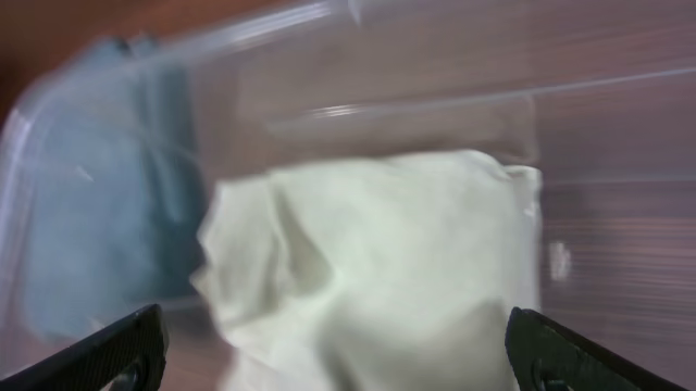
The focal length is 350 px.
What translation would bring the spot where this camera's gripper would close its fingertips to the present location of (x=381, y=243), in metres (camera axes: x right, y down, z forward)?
(0.014, -0.016, 0.039)

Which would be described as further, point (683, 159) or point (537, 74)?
point (537, 74)

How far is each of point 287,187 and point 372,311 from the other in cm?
6.0

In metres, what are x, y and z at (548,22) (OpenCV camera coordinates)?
(0.111, -0.094, 0.190)

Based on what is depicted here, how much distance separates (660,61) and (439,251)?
0.474 ft

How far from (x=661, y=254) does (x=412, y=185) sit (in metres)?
0.11

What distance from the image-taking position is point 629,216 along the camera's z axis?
155 millimetres

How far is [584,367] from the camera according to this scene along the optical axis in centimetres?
6.8

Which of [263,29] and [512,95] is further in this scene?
[263,29]

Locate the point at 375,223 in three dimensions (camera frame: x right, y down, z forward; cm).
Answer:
(1.2, 1.1, 13.4)

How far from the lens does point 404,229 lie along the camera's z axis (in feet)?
0.43

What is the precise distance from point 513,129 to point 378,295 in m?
0.12

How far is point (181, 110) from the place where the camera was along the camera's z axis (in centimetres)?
30.4

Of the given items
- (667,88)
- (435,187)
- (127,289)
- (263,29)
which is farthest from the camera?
(263,29)

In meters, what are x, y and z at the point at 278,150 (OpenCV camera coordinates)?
(-0.048, -0.032, 0.257)

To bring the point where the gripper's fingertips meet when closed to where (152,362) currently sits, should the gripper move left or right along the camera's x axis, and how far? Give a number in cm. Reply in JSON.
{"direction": "left", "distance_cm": 4.8}

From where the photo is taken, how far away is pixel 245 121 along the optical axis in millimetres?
278

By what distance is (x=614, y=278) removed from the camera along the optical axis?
15.3 centimetres

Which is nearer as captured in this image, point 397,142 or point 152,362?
point 152,362

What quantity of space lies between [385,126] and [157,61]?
0.774 feet

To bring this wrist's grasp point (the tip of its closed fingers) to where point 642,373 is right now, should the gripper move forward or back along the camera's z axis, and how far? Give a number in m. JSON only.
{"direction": "back", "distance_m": 0.034}

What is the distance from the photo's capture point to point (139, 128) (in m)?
0.28

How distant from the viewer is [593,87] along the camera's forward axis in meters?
0.17

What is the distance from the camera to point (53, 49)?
46.5cm

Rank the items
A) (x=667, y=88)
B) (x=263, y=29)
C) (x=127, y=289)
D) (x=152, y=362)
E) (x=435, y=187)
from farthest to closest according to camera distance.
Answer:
(x=263, y=29) → (x=127, y=289) → (x=667, y=88) → (x=435, y=187) → (x=152, y=362)

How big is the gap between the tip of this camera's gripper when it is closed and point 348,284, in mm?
42

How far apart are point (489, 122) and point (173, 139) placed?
0.24 metres
